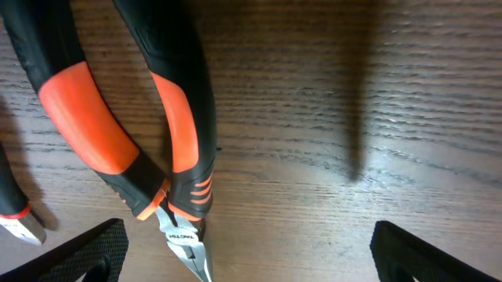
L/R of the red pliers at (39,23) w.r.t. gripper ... Left.
